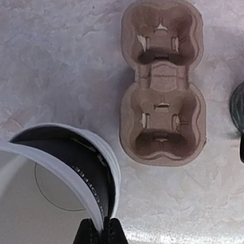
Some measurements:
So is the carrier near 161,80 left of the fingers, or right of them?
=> For the carrier near 161,80, it's right.
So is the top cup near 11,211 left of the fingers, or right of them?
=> For the top cup near 11,211, it's left.
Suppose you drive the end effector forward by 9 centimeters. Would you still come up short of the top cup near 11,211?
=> no
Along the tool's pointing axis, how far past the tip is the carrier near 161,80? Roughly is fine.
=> 21 centimeters forward.
